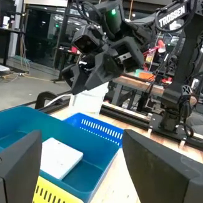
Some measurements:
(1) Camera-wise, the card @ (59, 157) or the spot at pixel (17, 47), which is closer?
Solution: The card @ (59, 157) is closer.
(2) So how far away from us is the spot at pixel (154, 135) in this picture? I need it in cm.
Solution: About 72.5 cm from the camera.
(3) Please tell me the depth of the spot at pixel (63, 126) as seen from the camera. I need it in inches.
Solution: 18.1 in or so.
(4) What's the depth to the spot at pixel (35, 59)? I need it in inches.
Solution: Looks like 179.0 in.
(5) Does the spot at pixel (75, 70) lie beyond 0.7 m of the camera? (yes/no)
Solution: No
